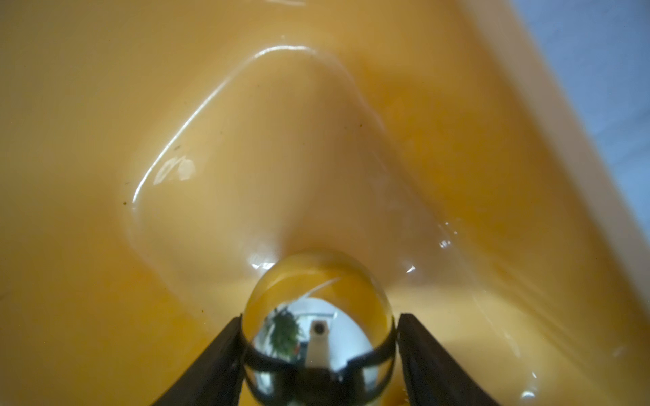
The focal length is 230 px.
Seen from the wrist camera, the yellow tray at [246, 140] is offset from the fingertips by 0.036 m left.
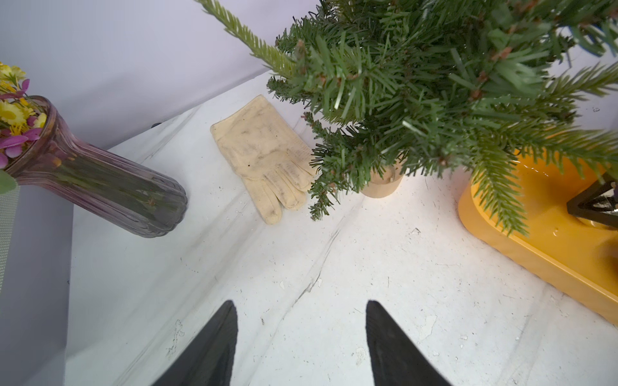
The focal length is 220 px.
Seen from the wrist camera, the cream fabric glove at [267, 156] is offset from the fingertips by 0.068 m left.
